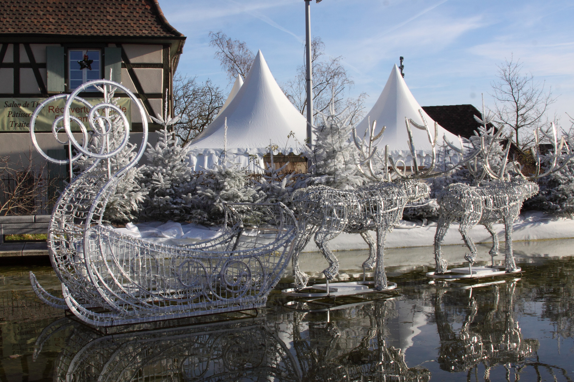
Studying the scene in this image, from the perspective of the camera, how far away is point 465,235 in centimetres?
725

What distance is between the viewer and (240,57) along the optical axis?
31.7m

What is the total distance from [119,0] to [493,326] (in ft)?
47.4

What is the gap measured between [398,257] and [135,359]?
23.2ft

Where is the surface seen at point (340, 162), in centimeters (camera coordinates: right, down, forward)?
(134, -72, 1143)

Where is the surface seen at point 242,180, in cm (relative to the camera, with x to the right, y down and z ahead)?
(-111, -27, 1134)

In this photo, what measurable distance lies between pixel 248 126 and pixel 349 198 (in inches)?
350

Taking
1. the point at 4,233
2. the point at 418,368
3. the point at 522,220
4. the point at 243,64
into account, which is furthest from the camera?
the point at 243,64

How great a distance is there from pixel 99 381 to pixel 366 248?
27.8 feet

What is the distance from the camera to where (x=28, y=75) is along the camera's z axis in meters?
13.8

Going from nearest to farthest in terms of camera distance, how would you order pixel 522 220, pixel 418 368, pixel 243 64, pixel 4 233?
pixel 418 368, pixel 4 233, pixel 522 220, pixel 243 64

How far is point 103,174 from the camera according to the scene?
193 inches

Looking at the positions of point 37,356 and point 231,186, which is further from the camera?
point 231,186

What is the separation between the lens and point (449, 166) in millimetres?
14273

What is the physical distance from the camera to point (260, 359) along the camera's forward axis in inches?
161

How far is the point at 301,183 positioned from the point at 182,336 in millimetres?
7133

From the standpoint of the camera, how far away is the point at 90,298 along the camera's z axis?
4.79 metres

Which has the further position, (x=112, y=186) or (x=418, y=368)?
(x=112, y=186)

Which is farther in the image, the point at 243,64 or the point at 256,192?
the point at 243,64

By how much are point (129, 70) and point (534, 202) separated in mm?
12843

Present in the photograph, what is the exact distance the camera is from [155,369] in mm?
3832

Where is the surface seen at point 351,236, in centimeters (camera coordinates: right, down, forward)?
(156, 111, 1113)

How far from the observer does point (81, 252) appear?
4.61 meters
